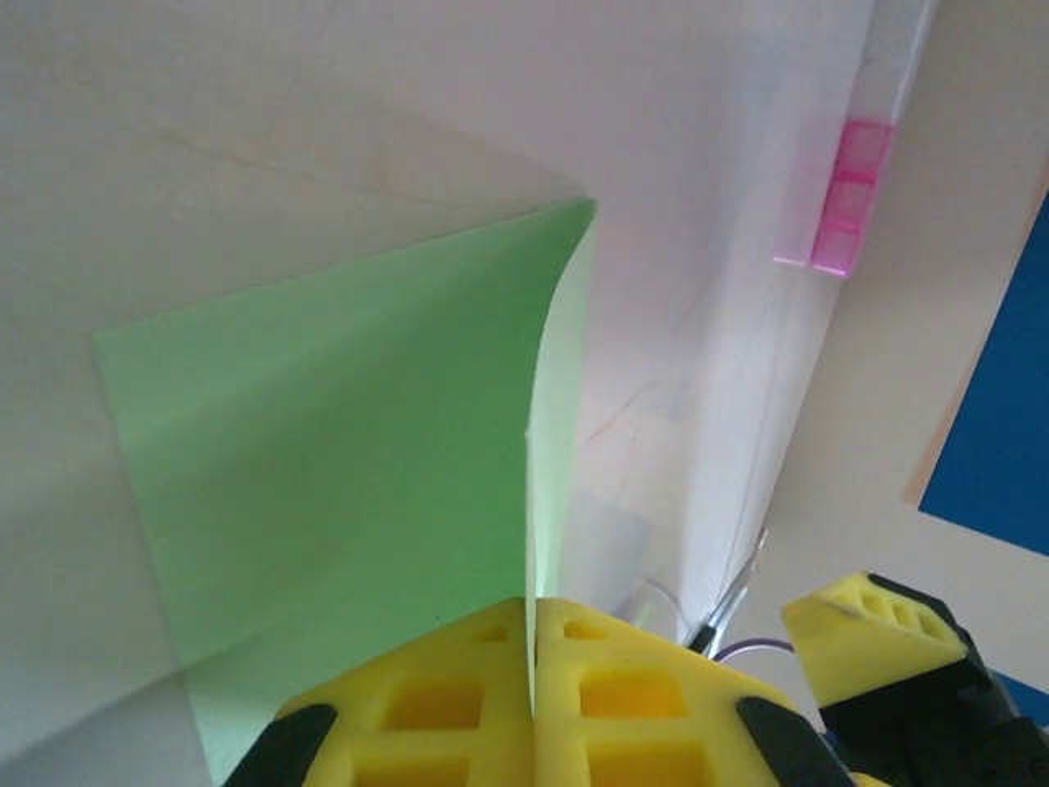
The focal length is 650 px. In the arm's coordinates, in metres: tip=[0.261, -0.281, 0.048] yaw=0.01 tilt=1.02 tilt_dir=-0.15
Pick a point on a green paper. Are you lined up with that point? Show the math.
Green paper: pixel (322, 427)
Where the gripper would land, going straight down: (372, 547)
Error right in the picture ≈ -0.004 m
Error up in the picture ≈ 0.027 m
Picture right, in the arm's axes = (cos(yaw), sin(yaw)) = (cos(0.01), sin(0.01)) = (1.000, 0.010)
Picture up, in the arm's axes = (-sin(yaw), cos(yaw)) = (-0.010, 1.000)
Move = error right × picture right + error up × picture up = -0.004 × (1.000, 0.010) + 0.027 × (-0.010, 1.000) = (-0.004, 0.027) m
New position = tip + move = (0.261, -0.281) + (-0.004, 0.027) = (0.257, -0.254) m
Length of the move = √((-0.004)² + 0.027²) = 0.027 m
Lined up (within 0.02 m)? 0.027 ≥ 0.02, so no
